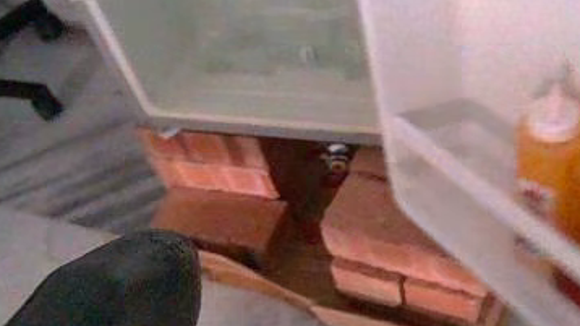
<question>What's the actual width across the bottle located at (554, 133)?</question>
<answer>about 0.053 m</answer>
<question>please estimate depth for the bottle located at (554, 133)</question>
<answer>about 0.485 m</answer>
